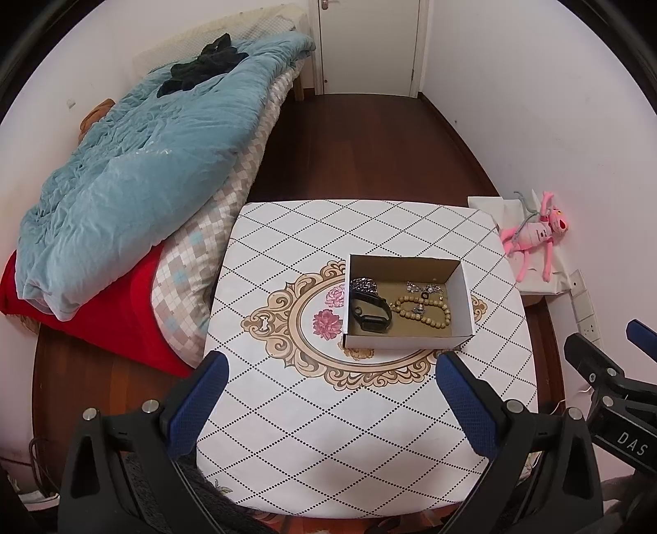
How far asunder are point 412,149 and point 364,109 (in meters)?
0.64

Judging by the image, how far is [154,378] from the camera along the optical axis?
73.9cm

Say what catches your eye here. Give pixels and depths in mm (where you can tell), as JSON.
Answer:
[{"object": "door", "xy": [369, 41]}, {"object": "blue quilt", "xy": [135, 164], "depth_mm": 354}, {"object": "black wristband", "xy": [371, 314]}, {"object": "diamond-pattern cloth", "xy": [312, 431], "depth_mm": 303}, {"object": "open cardboard box", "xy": [462, 283], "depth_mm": 338}, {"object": "silver chain", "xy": [363, 284]}]

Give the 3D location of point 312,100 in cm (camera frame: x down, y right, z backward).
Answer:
(-151.2, -15.0, -173.8)

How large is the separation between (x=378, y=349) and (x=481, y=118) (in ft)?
4.63

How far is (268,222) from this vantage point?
0.48 metres

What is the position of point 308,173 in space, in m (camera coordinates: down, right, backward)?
(-0.547, -0.113, -1.219)

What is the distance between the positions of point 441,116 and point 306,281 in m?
1.84

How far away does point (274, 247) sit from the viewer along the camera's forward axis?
45.2 centimetres

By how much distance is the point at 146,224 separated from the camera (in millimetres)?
349

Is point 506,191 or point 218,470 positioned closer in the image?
point 218,470

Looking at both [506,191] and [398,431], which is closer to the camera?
[398,431]

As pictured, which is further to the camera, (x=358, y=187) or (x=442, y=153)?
(x=442, y=153)

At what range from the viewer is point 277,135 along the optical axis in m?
1.43

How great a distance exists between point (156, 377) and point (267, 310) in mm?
739

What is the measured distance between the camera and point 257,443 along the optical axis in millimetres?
293

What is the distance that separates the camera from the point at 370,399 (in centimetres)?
32.3

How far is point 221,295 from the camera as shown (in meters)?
0.41
